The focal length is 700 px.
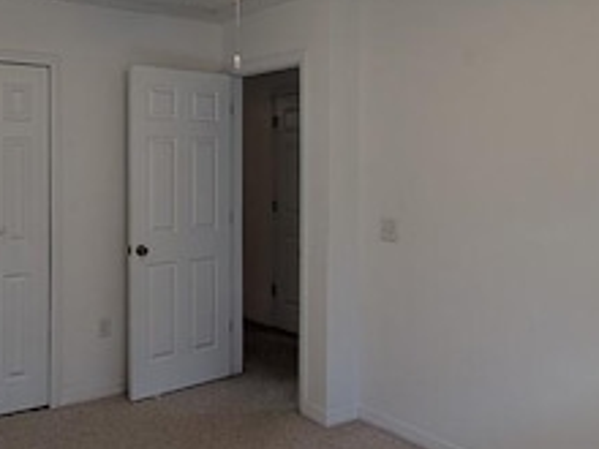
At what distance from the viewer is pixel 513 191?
304 cm

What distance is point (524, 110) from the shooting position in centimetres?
296

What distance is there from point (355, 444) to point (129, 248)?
1.59 metres

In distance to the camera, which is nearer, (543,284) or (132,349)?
(543,284)

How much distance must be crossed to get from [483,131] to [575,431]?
1252 millimetres

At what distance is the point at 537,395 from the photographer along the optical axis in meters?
3.01

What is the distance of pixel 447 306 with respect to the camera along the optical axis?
11.0 ft

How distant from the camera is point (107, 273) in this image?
3.99m

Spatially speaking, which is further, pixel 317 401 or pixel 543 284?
pixel 317 401

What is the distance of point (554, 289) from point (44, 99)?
2.67 m

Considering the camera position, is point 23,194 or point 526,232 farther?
point 23,194

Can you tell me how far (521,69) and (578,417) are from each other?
4.58ft

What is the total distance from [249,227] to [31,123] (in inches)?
106

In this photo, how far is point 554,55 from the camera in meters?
2.84

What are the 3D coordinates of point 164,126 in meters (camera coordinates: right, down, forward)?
(-0.79, -0.58, 3.97)

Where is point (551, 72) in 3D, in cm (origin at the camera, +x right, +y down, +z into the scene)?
(99, -62, 285)

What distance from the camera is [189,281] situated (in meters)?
4.18

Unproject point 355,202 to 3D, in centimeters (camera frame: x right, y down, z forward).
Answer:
(28, -13, 372)

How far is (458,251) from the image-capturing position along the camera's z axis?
10.8 feet

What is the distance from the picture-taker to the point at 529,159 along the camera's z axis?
2.96 meters

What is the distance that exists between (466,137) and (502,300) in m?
0.73
